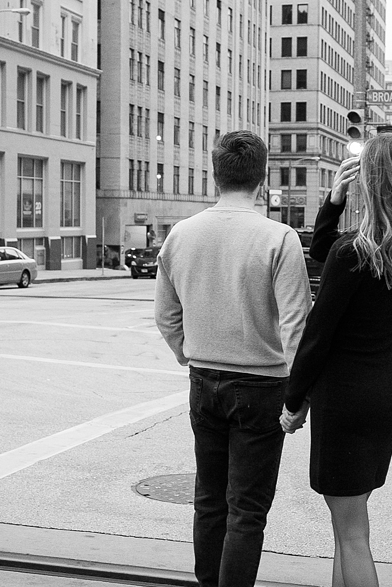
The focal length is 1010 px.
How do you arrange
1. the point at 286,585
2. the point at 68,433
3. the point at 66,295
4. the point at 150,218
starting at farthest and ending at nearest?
the point at 150,218 > the point at 66,295 > the point at 68,433 > the point at 286,585

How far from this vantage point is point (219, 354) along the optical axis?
395cm

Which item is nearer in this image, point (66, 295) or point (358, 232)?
point (358, 232)

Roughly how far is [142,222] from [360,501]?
194ft

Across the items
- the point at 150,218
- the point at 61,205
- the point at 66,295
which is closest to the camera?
the point at 66,295

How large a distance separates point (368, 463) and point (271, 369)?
52 centimetres

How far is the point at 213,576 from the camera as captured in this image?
4.18 meters

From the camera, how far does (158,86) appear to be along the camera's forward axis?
65872 millimetres

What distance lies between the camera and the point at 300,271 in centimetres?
385

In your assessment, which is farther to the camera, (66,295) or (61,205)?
(61,205)

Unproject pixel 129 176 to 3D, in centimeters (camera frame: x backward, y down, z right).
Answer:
(-6155, -715, -407)

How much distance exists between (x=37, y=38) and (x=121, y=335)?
112 feet

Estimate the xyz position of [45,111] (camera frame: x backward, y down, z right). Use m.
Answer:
(-48.57, -8.76, -7.26)

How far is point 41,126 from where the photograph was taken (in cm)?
4846

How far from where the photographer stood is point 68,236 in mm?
51869

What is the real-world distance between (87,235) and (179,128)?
1934cm

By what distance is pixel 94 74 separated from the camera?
174 feet

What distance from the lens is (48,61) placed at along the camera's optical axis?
157 feet

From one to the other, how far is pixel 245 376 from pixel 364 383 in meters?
0.50

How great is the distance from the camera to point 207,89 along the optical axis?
7681 cm

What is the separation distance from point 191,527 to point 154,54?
2419 inches

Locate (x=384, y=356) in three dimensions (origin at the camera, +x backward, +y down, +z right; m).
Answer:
(-3.66, 0.22, 0.67)
